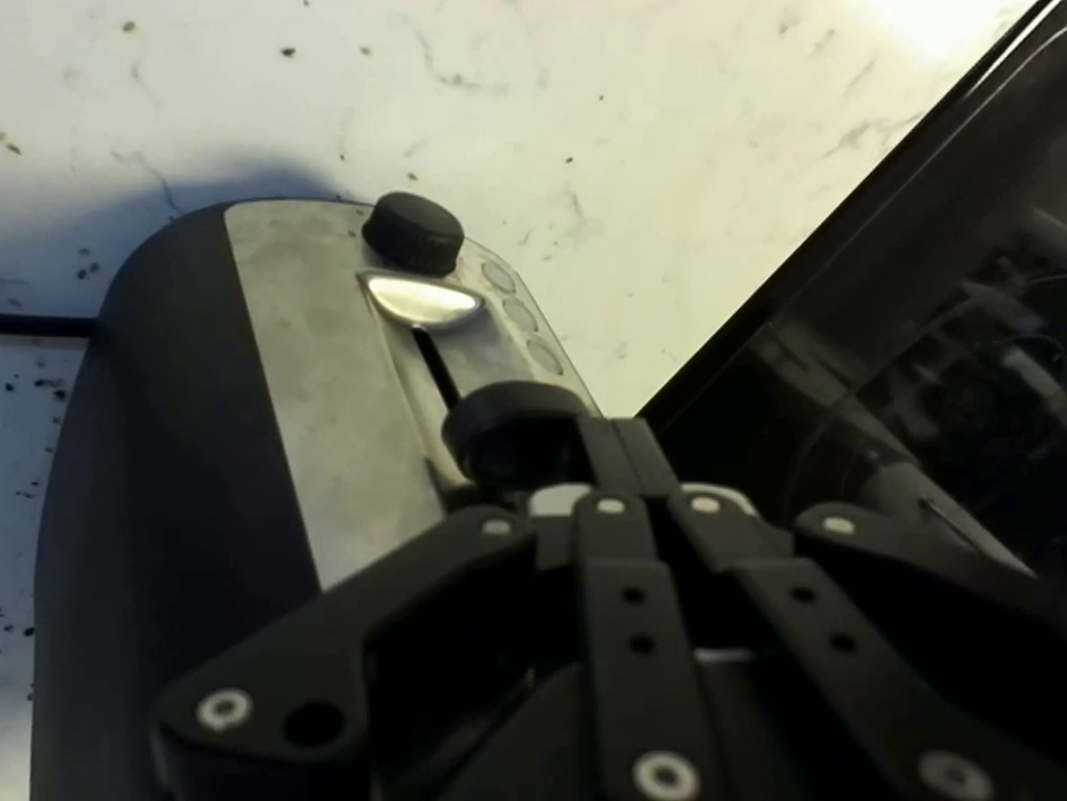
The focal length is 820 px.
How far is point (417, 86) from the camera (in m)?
0.250
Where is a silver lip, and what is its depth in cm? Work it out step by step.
Location: (424, 302)
Opposite edges: (365, 292), (477, 314)
Apparent size = √((477 − 365)² + (314 − 292)²) = 114 px
True size ≈ 3.2 cm
Distance from the camera = focal length × true size / apparent size = 820 × 3.2 / 114 = 23.0 cm
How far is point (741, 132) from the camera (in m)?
0.301
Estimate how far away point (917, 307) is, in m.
0.405
